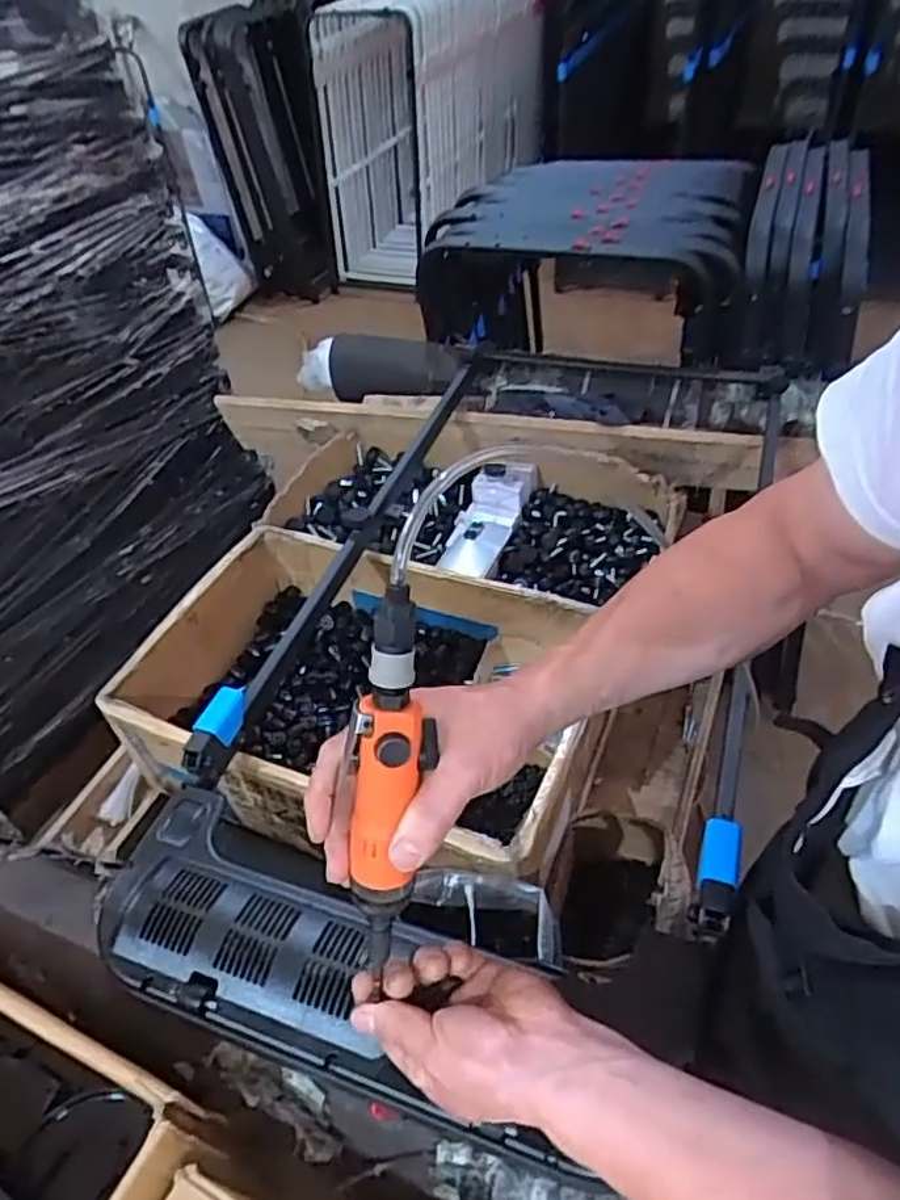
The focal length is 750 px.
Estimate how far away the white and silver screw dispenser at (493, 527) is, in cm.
116.6
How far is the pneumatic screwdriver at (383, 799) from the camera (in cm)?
43.7
